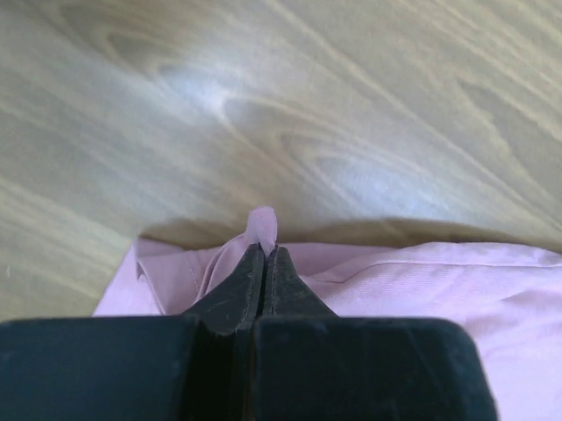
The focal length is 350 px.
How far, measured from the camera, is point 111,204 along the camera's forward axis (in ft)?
0.617

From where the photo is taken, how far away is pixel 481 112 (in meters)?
0.195

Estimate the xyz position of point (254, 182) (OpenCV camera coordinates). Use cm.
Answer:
(-1.5, -1.6, 19.2)

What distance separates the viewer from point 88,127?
0.585 feet

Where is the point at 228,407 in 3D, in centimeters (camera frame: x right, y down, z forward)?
(-0.9, 3.5, 6.0)

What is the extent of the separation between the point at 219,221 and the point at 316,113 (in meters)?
0.079

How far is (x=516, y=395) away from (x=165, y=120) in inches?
11.00

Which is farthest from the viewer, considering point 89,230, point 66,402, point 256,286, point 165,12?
point 89,230

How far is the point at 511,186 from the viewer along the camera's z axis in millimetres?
206

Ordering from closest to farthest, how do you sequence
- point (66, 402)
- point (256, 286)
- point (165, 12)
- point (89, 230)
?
point (66, 402) → point (256, 286) → point (165, 12) → point (89, 230)

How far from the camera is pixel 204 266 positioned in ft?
0.636

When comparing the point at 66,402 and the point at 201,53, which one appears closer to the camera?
the point at 66,402

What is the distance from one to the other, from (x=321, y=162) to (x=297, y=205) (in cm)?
2.7

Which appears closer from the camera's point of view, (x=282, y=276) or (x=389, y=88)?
(x=282, y=276)

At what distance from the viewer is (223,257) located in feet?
0.623

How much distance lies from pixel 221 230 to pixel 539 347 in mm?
213

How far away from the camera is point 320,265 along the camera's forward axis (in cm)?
20.0

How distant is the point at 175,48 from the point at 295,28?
0.061m

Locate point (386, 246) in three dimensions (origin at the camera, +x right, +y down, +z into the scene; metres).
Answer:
(0.063, 0.021, 0.207)

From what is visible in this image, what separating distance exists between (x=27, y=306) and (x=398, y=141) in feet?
0.755

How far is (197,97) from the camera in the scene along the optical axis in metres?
0.180

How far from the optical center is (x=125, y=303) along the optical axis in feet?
0.648

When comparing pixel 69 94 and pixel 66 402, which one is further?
pixel 69 94
